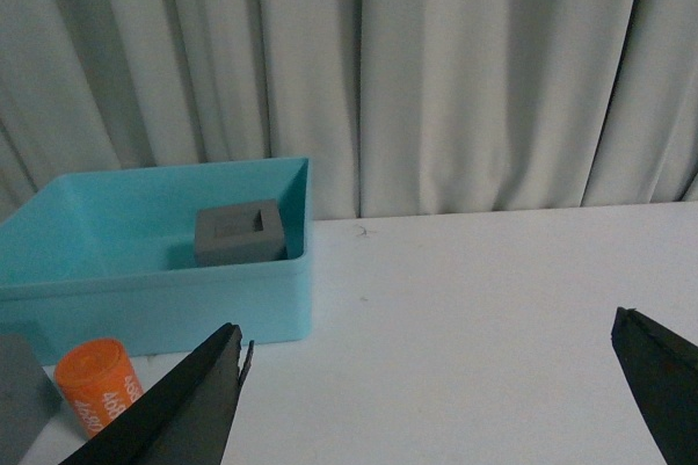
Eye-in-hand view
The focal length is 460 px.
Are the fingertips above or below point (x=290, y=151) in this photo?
Below
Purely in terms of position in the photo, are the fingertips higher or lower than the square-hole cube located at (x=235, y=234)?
Lower
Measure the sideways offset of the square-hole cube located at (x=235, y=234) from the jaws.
5.8 in left
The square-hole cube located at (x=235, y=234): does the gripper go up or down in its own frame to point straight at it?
Down
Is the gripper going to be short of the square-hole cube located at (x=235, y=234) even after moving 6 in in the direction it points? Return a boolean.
True
